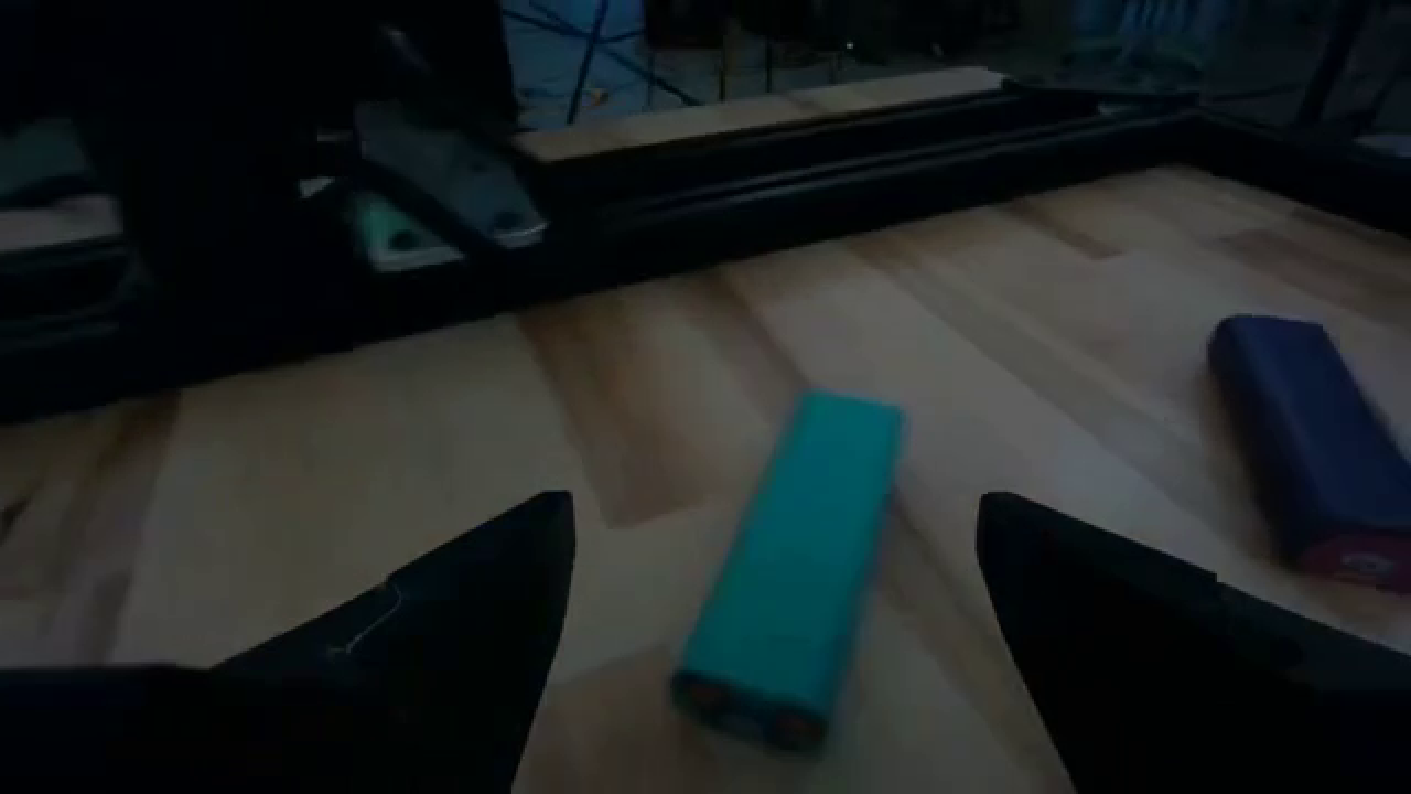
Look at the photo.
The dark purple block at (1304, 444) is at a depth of 14.6 centimeters.
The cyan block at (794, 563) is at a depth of 12.5 centimeters.
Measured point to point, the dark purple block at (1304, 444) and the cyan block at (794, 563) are 11.1 centimeters apart.
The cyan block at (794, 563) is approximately 2.4 centimeters in width.
